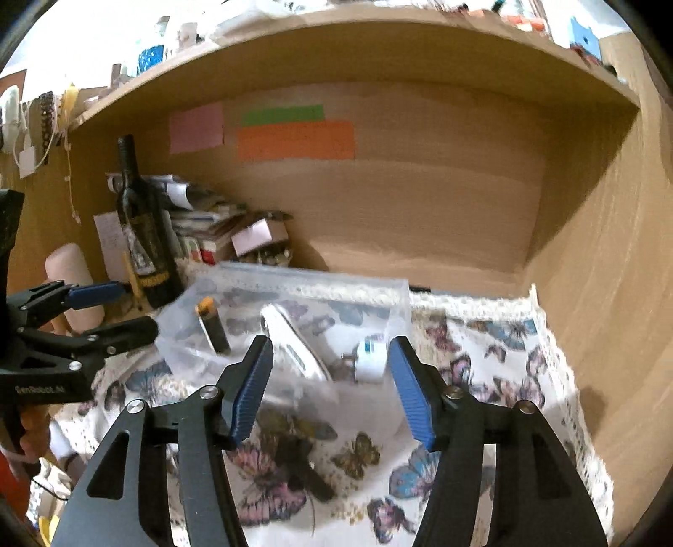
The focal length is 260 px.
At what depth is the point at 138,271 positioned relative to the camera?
1.081ft

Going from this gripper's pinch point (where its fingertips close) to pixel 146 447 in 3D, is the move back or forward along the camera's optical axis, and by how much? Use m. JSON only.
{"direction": "back", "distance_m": 0.080}

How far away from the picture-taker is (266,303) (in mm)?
384

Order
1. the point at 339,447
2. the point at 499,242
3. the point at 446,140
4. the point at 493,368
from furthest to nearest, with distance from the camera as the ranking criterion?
the point at 499,242 → the point at 446,140 → the point at 493,368 → the point at 339,447

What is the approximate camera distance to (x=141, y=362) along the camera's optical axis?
0.259 m

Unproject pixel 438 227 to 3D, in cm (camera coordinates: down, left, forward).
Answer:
(-8.3, -17.2, 38.1)

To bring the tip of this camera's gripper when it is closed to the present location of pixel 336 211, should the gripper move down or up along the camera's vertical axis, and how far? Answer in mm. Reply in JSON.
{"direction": "up", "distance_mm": 147}

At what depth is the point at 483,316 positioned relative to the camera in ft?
1.092

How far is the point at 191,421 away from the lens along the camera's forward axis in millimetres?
61

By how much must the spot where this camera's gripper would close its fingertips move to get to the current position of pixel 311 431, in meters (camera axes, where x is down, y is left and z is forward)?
(0.102, 0.018, 0.080)

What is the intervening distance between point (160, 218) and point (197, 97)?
21.4cm

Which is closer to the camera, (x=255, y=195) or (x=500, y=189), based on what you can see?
(x=500, y=189)

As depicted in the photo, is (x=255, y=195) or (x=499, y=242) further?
(x=255, y=195)

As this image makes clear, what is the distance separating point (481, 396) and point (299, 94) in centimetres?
47.4

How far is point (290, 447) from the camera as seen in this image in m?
0.194

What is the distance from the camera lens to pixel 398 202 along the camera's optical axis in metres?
0.381

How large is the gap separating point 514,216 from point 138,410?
1.552ft

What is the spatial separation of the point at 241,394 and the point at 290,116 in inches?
15.84

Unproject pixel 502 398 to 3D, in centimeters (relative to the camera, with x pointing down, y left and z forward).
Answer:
(13.1, -19.0, 21.8)

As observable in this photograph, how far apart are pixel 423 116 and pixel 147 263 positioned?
46.2 cm

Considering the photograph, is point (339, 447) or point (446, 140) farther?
point (446, 140)

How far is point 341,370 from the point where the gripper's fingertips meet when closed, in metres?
0.158

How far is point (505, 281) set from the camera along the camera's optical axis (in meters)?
0.387

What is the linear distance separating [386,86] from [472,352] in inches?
15.00

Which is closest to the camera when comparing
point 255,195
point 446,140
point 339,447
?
point 339,447

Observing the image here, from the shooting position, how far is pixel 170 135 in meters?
0.402

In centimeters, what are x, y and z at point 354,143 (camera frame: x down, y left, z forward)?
(-20.4, -3.8, 35.1)
